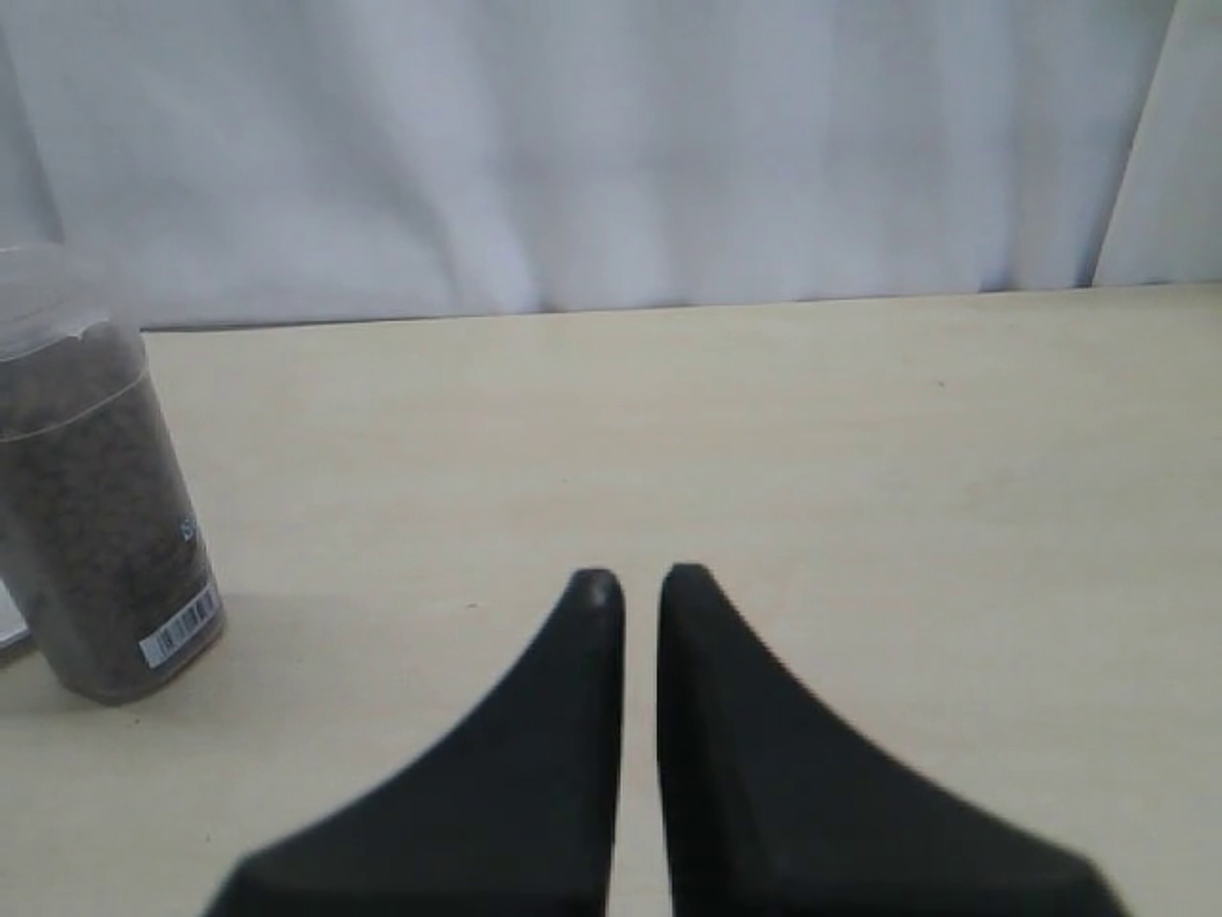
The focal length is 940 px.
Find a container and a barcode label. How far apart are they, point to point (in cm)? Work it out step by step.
Container: pixel (104, 554), depth ≈ 36.3 cm
Barcode label: pixel (159, 648), depth ≈ 39.0 cm
Gap in the image plane ≈ 4.3 cm
Depth gap = 39.0 - 36.3 = 2.7 cm
Straight-line distance = √(gap in the image plane² + depth gap²) = √(4.3² + 2.7²) = 5.1 cm
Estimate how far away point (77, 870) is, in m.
0.328
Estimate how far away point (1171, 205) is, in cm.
60.6
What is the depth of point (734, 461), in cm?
51.0
